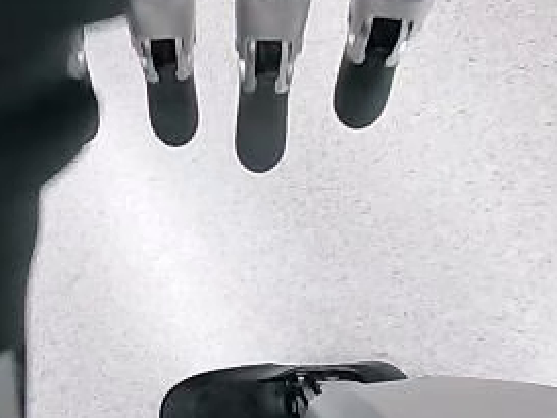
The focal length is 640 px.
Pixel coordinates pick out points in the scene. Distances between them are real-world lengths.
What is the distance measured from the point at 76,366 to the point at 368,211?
0.944 feet

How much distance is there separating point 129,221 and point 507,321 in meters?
0.329

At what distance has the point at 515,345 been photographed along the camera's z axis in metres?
0.544

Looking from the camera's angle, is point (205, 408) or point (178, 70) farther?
point (205, 408)

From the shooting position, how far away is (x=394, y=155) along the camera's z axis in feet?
1.950

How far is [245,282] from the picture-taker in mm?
557

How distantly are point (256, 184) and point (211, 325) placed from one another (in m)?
0.134

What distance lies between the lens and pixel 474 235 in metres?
0.572

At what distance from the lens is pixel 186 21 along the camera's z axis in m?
0.161

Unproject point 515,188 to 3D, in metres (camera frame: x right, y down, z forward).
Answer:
(0.194, -0.015, 0.585)

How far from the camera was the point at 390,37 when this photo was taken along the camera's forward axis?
16.6 centimetres

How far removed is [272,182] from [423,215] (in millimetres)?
131

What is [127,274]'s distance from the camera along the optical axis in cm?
56.3

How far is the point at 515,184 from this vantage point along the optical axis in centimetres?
58.5

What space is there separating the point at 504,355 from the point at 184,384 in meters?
0.257

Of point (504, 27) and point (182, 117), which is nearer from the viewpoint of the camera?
point (182, 117)

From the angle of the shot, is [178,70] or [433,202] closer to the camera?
[178,70]

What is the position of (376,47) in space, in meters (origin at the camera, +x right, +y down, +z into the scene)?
(0.023, -0.039, 0.169)

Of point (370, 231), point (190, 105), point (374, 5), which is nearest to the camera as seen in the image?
point (374, 5)

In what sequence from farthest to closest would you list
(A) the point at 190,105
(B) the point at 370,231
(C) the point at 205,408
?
(B) the point at 370,231, (C) the point at 205,408, (A) the point at 190,105

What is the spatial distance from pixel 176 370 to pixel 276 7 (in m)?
0.426

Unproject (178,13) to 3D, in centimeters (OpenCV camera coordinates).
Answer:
(-2.4, -4.6, 15.5)

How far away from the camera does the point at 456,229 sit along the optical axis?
57.3cm
